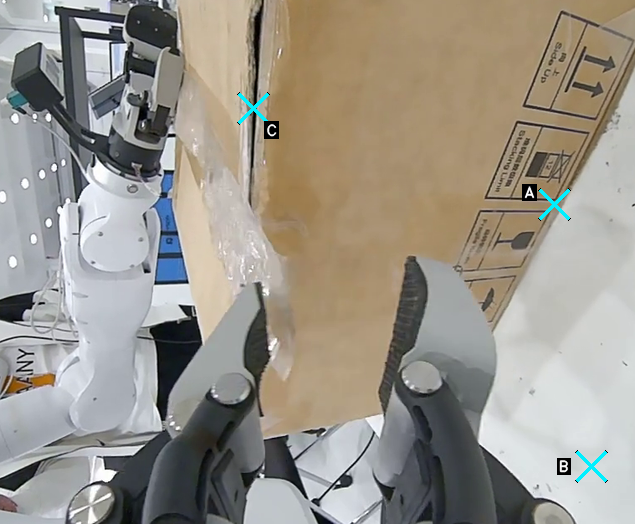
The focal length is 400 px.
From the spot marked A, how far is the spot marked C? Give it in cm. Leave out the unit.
15.1

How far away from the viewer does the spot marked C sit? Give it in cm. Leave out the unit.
13.2

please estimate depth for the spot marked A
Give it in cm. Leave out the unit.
19.3

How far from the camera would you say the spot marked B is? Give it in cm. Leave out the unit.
18.2

